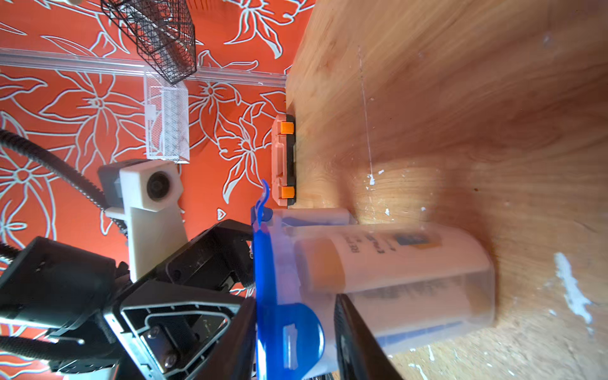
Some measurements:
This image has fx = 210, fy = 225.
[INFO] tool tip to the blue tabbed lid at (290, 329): 0.01 metres
